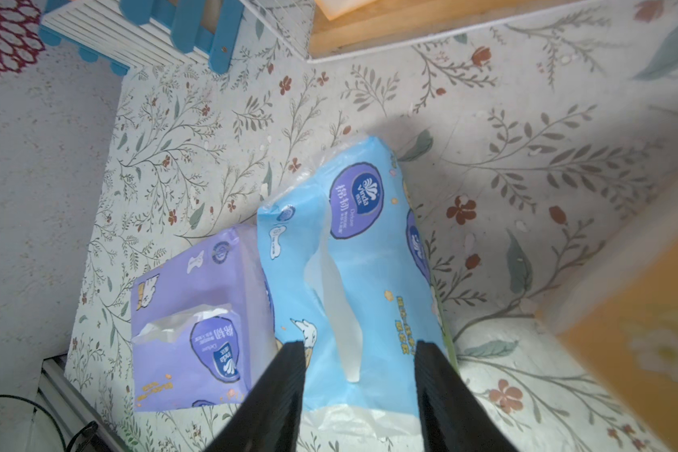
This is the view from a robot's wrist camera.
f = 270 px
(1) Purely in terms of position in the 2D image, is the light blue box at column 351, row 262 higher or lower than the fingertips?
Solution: higher
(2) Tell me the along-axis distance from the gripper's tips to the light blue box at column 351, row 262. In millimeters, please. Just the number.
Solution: 58
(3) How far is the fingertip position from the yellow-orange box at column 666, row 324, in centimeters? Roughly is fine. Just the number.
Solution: 9
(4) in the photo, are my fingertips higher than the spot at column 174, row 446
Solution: yes
